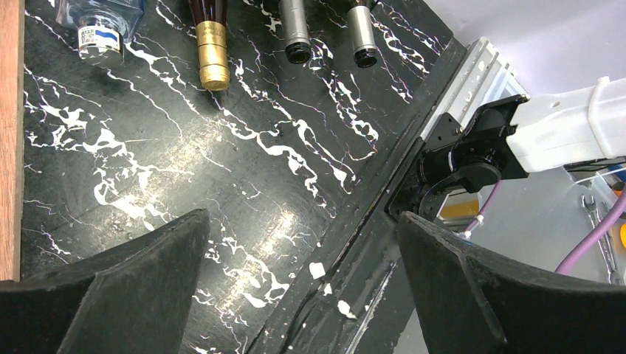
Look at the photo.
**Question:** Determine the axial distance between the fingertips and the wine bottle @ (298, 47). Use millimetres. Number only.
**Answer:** 247

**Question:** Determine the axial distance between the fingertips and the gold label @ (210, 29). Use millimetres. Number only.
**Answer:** 236

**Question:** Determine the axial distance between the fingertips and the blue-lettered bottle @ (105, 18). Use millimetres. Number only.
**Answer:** 192

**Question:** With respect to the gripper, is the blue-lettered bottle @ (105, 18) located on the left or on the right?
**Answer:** left

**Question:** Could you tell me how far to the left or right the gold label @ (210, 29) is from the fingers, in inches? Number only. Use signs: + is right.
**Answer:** -3.7

